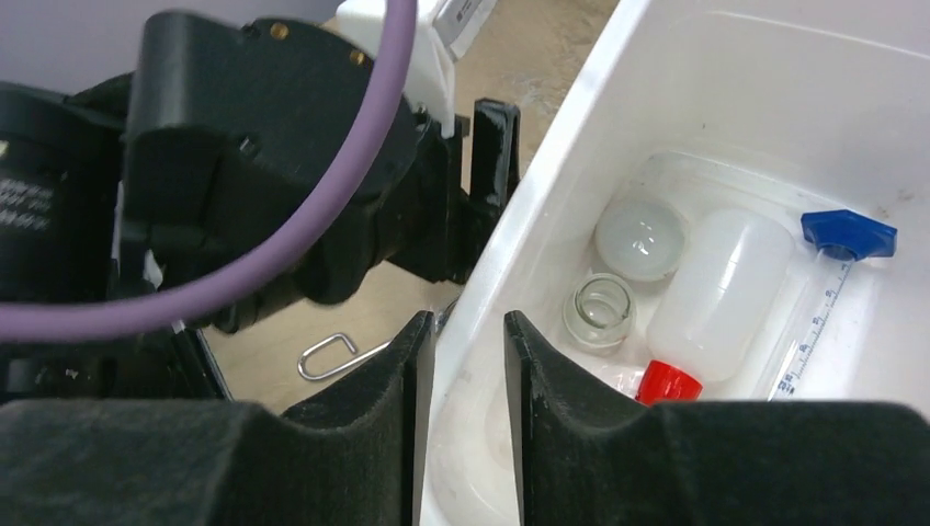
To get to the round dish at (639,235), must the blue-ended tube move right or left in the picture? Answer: left
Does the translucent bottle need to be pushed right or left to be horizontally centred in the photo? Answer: left
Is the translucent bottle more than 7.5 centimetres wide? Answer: No
